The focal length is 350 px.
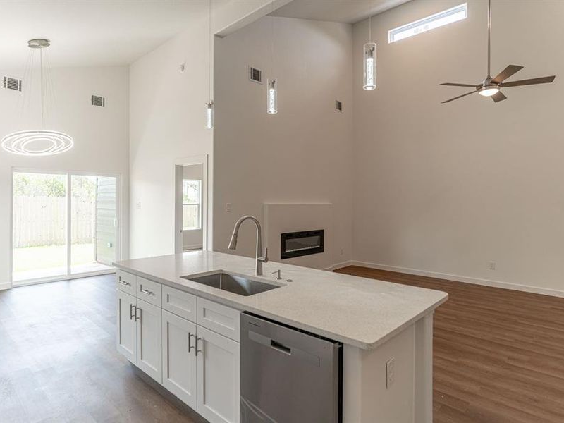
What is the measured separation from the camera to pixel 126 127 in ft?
22.4

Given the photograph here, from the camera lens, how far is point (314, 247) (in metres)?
6.54

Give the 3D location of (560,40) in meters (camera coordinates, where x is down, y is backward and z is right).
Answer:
(-2.48, -5.11, 4.04)

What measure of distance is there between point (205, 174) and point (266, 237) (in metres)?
1.44

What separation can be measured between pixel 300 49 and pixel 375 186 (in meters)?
3.00

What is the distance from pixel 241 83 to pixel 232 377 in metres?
4.51

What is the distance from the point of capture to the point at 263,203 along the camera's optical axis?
18.7 feet

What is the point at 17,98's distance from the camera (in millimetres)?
5442

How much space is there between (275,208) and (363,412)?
4.52 meters

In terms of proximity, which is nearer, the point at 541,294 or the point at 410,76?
the point at 541,294

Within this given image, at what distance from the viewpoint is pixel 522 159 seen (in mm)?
5469

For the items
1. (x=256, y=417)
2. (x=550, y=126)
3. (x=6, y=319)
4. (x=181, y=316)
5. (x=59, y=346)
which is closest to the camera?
(x=256, y=417)

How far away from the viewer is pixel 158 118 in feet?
20.1

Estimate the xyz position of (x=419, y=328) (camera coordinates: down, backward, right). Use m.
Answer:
(0.60, -1.82, 0.71)

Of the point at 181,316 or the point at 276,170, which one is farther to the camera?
the point at 276,170

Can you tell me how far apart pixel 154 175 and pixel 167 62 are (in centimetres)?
194

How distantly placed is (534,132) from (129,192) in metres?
7.06

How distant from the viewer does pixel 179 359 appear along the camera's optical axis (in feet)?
7.35

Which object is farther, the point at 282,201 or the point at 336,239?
the point at 336,239

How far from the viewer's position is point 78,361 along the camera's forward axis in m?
3.04

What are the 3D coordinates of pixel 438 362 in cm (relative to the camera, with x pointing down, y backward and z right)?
(131, -303, 135)

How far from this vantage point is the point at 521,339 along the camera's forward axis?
3558mm

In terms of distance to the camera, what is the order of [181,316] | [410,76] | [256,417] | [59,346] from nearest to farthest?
1. [256,417]
2. [181,316]
3. [59,346]
4. [410,76]
